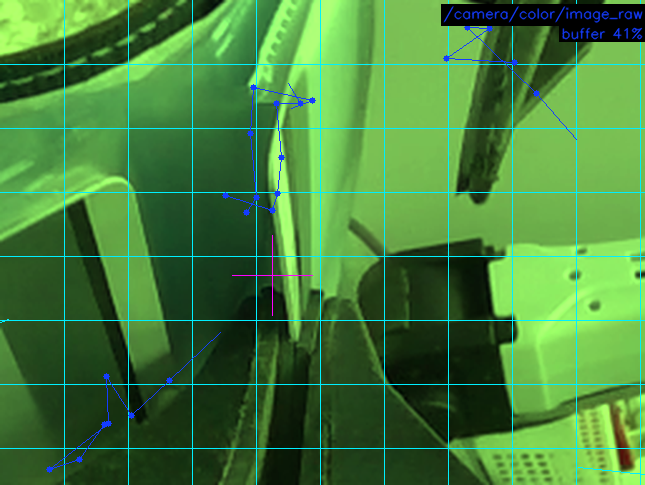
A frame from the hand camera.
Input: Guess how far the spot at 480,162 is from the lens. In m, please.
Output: 0.161 meters
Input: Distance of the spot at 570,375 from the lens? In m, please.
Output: 0.427 meters
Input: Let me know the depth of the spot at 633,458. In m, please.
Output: 1.446 meters
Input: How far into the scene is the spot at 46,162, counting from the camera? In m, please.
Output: 0.106 meters
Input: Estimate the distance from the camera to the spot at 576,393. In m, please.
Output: 0.432 meters
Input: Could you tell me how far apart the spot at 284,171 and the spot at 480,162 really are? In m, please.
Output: 0.051 meters
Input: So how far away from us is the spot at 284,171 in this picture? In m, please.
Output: 0.121 meters
